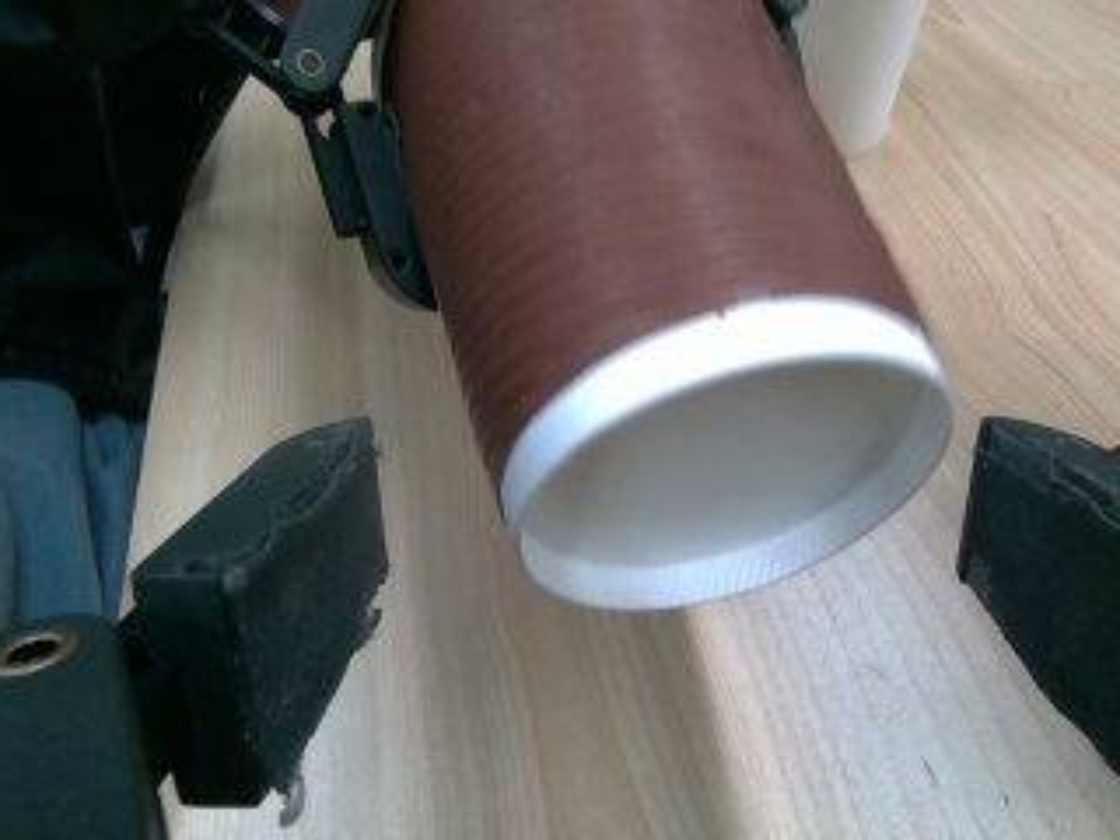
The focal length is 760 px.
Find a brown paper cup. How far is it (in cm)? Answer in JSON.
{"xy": [701, 372], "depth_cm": 8.8}
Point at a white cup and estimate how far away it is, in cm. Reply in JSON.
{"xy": [855, 85], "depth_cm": 30.3}
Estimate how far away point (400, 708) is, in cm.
20.3
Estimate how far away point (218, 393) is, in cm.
28.0
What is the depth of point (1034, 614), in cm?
8.1
